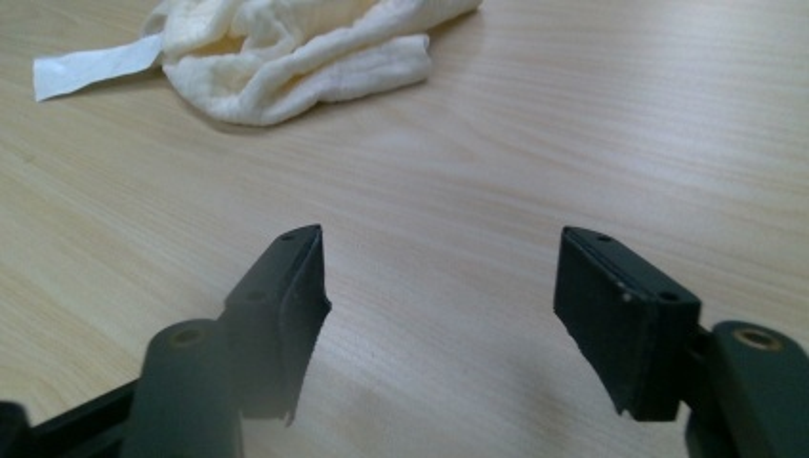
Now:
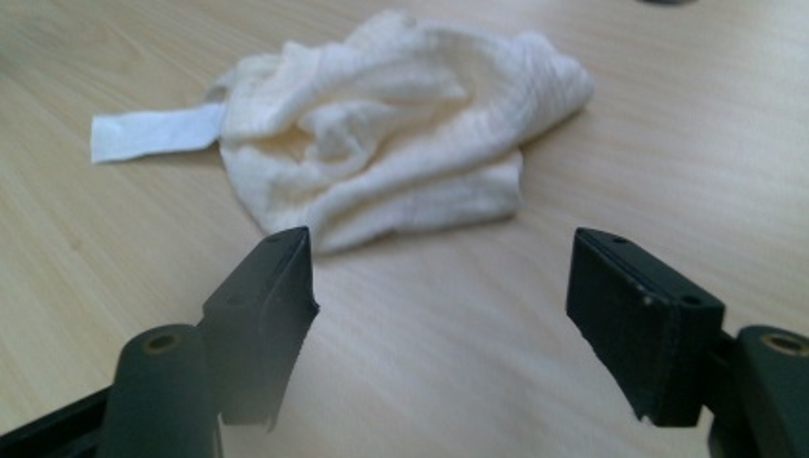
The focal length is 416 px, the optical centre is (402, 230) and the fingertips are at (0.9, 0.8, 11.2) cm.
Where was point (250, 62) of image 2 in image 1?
out of view
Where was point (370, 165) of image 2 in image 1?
[298, 47]
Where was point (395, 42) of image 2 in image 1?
out of view
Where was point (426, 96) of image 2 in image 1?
out of view
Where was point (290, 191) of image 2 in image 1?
[231, 80]
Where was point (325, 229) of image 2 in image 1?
[264, 103]
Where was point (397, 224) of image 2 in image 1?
[327, 92]
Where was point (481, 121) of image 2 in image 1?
[388, 4]
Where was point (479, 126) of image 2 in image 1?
[387, 7]
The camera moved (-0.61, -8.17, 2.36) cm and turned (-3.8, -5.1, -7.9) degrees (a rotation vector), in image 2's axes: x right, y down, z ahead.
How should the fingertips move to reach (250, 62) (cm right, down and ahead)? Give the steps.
Same point in image 1: out of view, so can't triangulate
Depth by eye ≈ 21.2 cm
Right of the camera = (x − centre x) × depth / focal length = (250 − 402) × 21.2 / 416 = -7.7 cm
Down from the camera = (y − centre y) × depth / focal length = (62 − 230) × 21.2 / 416 = -8.6 cm
From the fingertips = (right, down, depth) − fingertips = (-7.7, -8.6, 21.2) − (0.9, 0.8, 11.2) = (-8.6, -9.4, 10.0) cm
If I closed now, would that point be between the fingertips? no
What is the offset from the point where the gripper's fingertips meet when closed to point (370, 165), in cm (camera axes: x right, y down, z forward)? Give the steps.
Same point in image 1: (298, 47)
Lens distortion: small
Without the rotation = (298, 47) rotated by (3.8, 5.1, 7.9) degrees = (362, 6)
Parallax in y = 6 − 165 = -159 px
Pixels from centre = 6 − 230 = -224 px
Depth = (focal length × move down − pixels from centre × move ahead) / parallax = (416 × (-8.17) − (-224) × 2.36) / (-159) = (-3398.72 − (-528.64)) / (-159) = -2870.08 / (-159) = 18.1 cm
Right of the camera = (x − centre x) × depth / focal length = (370 − 402) × 18.1 / 416 = -1.4 cm
Down from the camera = (y − centre y) × depth / focal length = (165 − 230) × 18.1 / 416 = -2.8 cm
From the fingertips = (right, down, depth) − fingertips = (-1.4, -2.8, 18.1) − (0.9, 0.8, 11.2) = (-2.3, -3.6, 6.9) cm
If I closed now, would that point be between the fingertips? no
